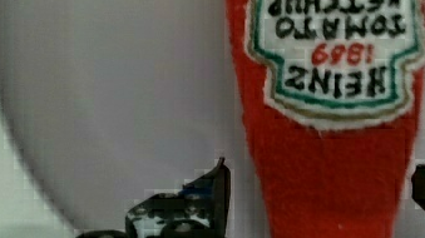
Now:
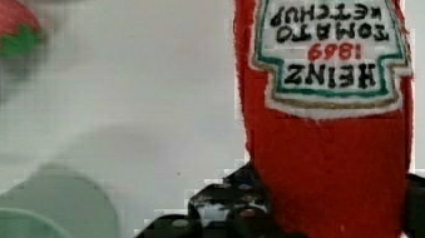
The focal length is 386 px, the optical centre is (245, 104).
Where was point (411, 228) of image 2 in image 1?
on the gripper
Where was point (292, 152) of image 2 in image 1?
moved
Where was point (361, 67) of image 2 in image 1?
moved
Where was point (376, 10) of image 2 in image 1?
moved
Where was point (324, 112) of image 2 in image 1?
moved
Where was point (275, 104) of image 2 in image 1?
moved
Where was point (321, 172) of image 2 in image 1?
moved
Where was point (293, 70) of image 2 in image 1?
moved
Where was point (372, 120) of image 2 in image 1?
moved
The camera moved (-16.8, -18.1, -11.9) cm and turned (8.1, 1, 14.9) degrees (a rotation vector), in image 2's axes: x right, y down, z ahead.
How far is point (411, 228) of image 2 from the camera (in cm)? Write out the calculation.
Match in image 1: it moves with the camera, so can't triangulate
Depth by eye ≈ 13.9 cm
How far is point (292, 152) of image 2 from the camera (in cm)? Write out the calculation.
Match in image 1: it moved, so can't triangulate
Depth by eye ≈ 14.2 cm
